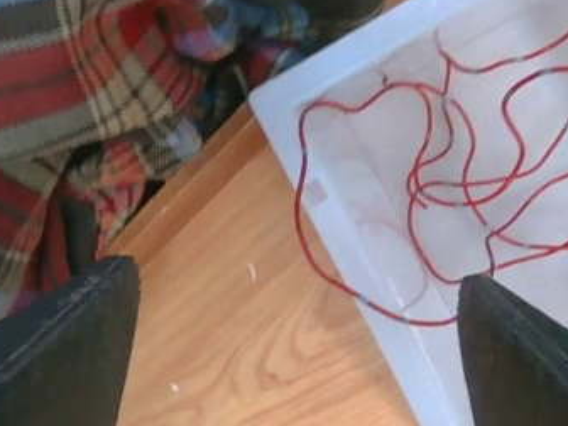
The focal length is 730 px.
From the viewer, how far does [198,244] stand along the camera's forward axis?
0.312m

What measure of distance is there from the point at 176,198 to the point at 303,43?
0.240 ft

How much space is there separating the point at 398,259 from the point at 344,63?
3.25 inches

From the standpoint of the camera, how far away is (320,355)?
11.93 inches

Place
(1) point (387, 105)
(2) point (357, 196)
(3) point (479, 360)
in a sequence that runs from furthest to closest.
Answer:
(1) point (387, 105) → (2) point (357, 196) → (3) point (479, 360)

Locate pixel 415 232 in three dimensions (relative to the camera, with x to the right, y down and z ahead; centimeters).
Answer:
(5.1, 0.7, 28.1)

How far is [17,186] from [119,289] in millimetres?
87

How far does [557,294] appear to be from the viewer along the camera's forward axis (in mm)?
270

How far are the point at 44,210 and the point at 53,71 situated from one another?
0.218 ft

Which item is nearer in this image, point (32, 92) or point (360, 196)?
point (32, 92)

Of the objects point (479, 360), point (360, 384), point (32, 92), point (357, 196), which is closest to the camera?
point (479, 360)

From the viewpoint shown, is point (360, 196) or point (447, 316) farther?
point (447, 316)

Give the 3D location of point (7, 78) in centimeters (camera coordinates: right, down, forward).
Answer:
(-6.4, -3.1, 16.9)

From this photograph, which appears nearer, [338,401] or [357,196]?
[357,196]

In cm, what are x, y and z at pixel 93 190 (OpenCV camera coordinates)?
(-6.4, -0.8, 24.6)

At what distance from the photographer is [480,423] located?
128 mm

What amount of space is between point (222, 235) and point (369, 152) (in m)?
0.073

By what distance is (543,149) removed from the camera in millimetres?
265

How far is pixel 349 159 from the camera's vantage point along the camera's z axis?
0.262m

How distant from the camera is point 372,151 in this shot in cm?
28.1

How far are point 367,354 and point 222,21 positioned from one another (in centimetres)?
15.7

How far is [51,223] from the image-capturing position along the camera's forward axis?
0.242 meters

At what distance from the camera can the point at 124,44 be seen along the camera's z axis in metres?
0.192
